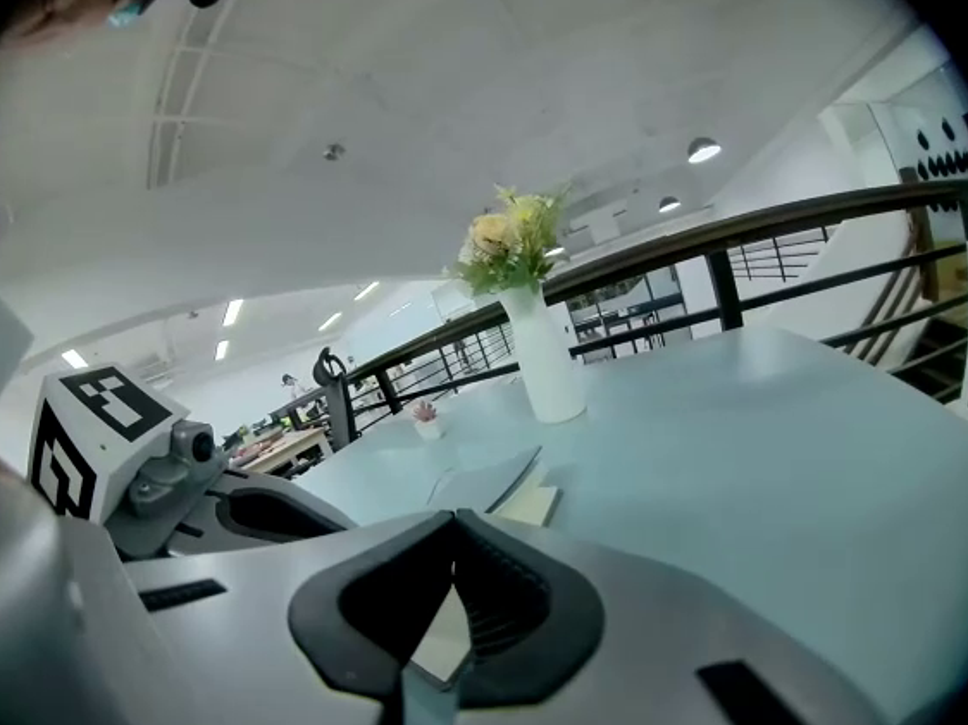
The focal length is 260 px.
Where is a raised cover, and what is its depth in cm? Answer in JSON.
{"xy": [486, 479], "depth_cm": 32.7}
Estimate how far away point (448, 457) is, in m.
0.46
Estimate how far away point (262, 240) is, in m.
2.13
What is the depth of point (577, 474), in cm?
28.2
